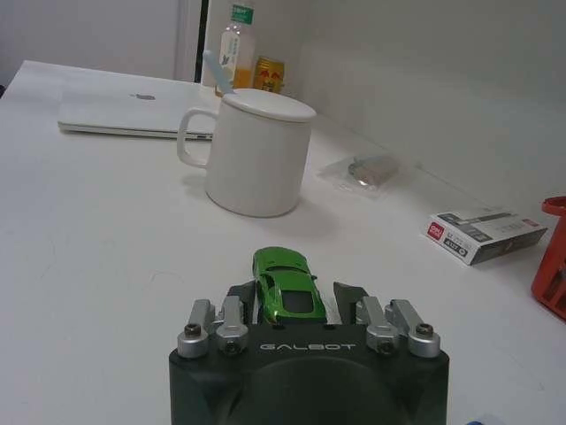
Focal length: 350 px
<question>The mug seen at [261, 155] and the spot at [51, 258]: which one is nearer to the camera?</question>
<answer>spot at [51, 258]</answer>
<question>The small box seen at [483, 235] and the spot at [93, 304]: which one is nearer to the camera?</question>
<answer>spot at [93, 304]</answer>
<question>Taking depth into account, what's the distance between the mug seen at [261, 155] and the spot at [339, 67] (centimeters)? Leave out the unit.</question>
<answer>54.1</answer>
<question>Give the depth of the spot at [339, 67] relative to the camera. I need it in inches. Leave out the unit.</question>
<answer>29.0</answer>
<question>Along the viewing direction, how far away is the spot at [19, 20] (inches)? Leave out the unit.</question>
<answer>64.9</answer>
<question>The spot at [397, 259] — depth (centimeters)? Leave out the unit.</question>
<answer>30.2</answer>
